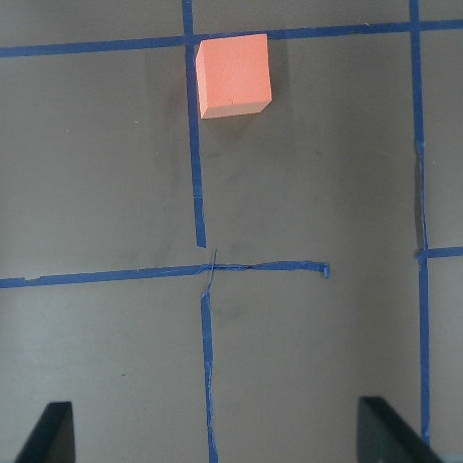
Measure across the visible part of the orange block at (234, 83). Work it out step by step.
Real size ≈ 7.0 cm
Opposite edges: (230, 37), (237, 114)
Size in the image = √((237 - 230)² + (114 - 37)²) = 77 px
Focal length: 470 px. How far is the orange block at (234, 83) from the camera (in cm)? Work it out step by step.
Distance from the camera = focal length · real size / size in the image = 470 · 7.0 / 77 = 42.7 cm
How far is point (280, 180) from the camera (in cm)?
49.5
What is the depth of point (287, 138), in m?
0.492
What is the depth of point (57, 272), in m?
0.499
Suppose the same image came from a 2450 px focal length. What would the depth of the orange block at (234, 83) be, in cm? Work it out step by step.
Distance from the camera = focal length · real size / size in the image = 2450 · 7.0 / 77 = 222.7 cm
